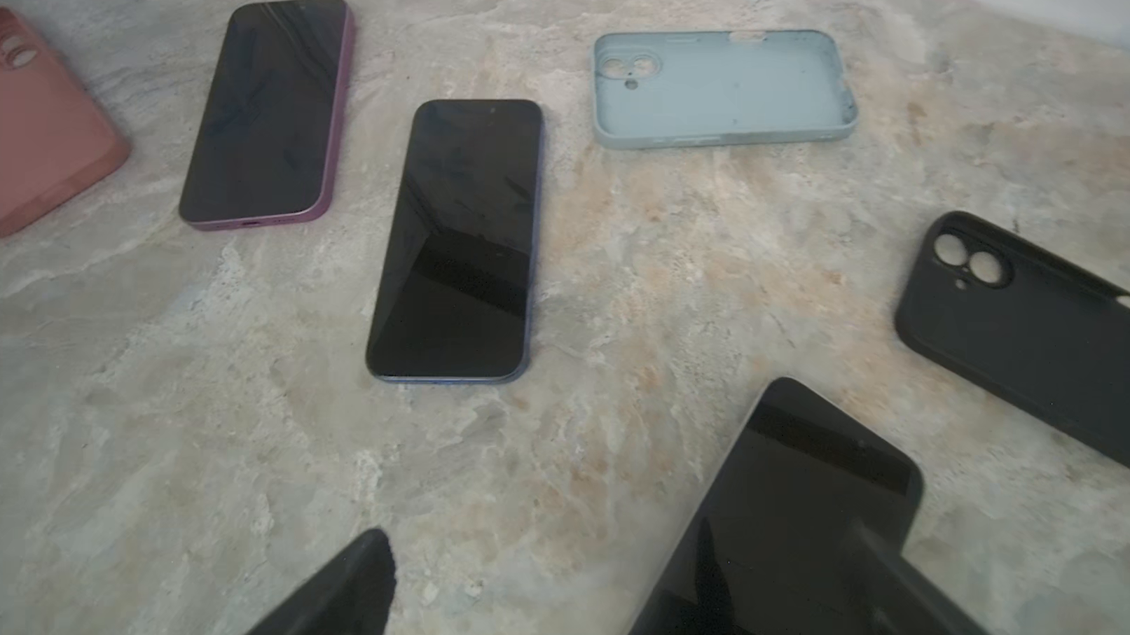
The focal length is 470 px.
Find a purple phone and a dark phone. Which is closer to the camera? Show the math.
Purple phone: at (267, 142), depth ≈ 25.2 cm
Dark phone: at (454, 294), depth ≈ 21.9 cm
Compare the depths: 21.9 < 25.2
Closer to the camera: dark phone
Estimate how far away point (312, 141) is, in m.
0.25
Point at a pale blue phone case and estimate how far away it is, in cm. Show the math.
Location: (720, 87)
Edges: (594, 91), (847, 85)
Size in pixels = √((847 − 594)² + (91 − 85)²) = 253 px
Real size ≈ 15.2 cm
Depth = focal length × real size ÷ size in pixels = 470 × 15.2 ÷ 253 = 28.2 cm
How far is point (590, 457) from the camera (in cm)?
19.8
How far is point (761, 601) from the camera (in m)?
0.17
